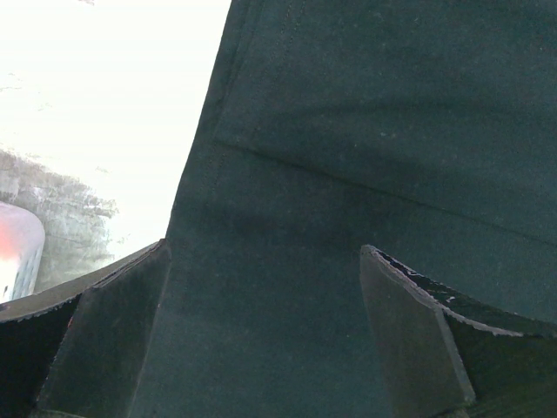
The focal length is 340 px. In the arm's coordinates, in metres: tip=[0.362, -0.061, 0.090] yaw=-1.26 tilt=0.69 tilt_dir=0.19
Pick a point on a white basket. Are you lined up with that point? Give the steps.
White basket: pixel (22, 231)
Spot straight below the gripper: (258, 215)
Offset right in the picture ≈ -0.135 m
Offset up in the picture ≈ -0.002 m
Picture right, in the arm's axes = (cos(yaw), sin(yaw)) = (cos(-1.26), sin(-1.26)) = (0.306, -0.952)
Picture up, in the arm's axes = (-sin(yaw), cos(yaw)) = (0.952, 0.306)
Move = offset right × picture right + offset up × picture up = -0.135 × (0.306, -0.952) + (-0.002) × (0.952, 0.306) = (-0.043, 0.128) m
New position = tip + move = (0.362, -0.061) + (-0.043, 0.128) = (0.319, 0.067) m
Distance to move = √((-0.043)² + 0.128²) = 0.135 m
Lined up (within 0.02 m)? 0.135 ≥ 0.02, so no
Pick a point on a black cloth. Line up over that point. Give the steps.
Black cloth: pixel (389, 125)
Spot straight below the gripper: (258, 215)
Offset right in the picture ≈ 0.083 m
Offset up in the picture ≈ 0.058 m
Picture right, in the arm's axes = (cos(yaw), sin(yaw)) = (cos(-1.26), sin(-1.26)) = (0.306, -0.952)
Picture up, in the arm's axes = (-sin(yaw), cos(yaw)) = (0.952, 0.306)
Move = offset right × picture right + offset up × picture up = 0.083 × (0.306, -0.952) + 0.058 × (0.952, 0.306) = (0.081, -0.061) m
New position = tip + move = (0.362, -0.061) + (0.081, -0.061) = (0.443, -0.122) m
Distance to move = √(0.081² + (-0.061)²) = 0.101 m
Lined up before moving (within 0.02 m)? 0.101 ≥ 0.02, so no
